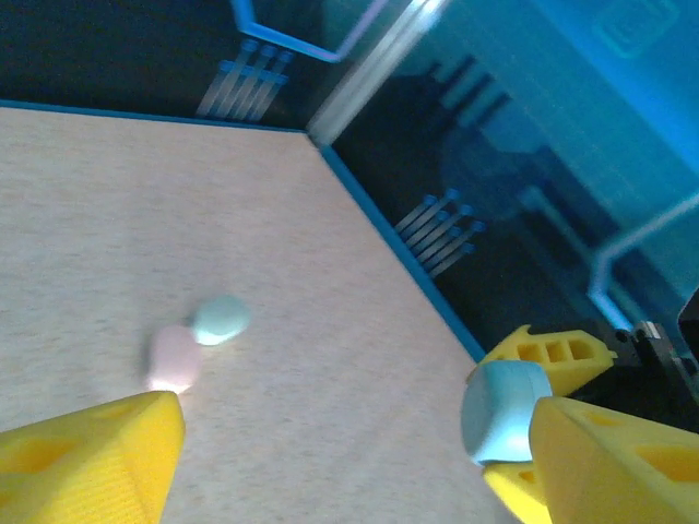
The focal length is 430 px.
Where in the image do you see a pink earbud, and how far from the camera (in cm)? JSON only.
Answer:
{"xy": [174, 357], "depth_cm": 35.6}

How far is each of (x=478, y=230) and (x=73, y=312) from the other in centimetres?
60.5

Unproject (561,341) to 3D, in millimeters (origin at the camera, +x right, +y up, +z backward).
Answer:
(102, -39, -204)

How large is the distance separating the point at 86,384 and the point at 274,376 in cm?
17.2

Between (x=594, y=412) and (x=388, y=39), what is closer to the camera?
(x=594, y=412)

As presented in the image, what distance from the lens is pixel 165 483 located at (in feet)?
0.29

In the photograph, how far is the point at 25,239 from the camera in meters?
0.36

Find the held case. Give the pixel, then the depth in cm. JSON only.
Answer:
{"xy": [500, 413], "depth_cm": 16.6}

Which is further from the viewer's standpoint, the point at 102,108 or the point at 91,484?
the point at 102,108

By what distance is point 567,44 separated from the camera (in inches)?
24.27

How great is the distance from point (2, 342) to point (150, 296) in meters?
0.12

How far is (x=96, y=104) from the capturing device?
51.9 cm

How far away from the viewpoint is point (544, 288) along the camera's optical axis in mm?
695

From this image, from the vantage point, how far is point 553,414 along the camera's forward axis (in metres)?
0.09

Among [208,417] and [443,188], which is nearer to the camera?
[208,417]

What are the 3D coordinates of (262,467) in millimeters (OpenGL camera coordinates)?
(-77, -182, -373)

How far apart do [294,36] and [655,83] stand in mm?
508

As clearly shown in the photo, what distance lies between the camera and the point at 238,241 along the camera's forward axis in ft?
1.72

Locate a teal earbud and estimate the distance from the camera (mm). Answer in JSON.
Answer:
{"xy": [223, 320], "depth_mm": 409}

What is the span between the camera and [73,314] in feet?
1.15
